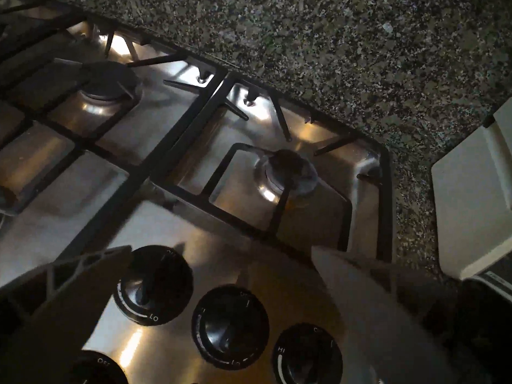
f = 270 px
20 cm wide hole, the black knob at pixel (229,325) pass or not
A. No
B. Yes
B.

